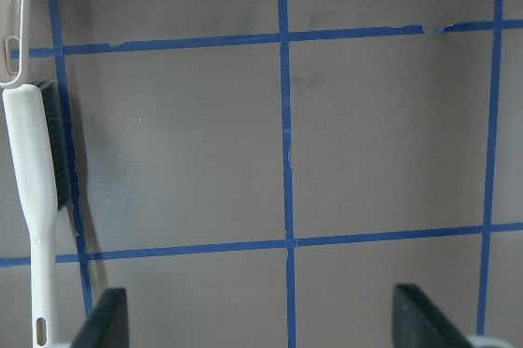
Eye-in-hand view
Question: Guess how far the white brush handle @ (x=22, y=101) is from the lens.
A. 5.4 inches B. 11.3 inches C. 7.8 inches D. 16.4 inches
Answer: D.

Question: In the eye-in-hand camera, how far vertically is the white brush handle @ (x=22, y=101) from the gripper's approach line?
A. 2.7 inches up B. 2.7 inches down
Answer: A.

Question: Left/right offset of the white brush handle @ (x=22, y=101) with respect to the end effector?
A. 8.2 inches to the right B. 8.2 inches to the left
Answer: B.

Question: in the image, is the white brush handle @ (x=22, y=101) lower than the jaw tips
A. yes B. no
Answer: B.

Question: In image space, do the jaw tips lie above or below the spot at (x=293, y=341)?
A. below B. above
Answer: B.

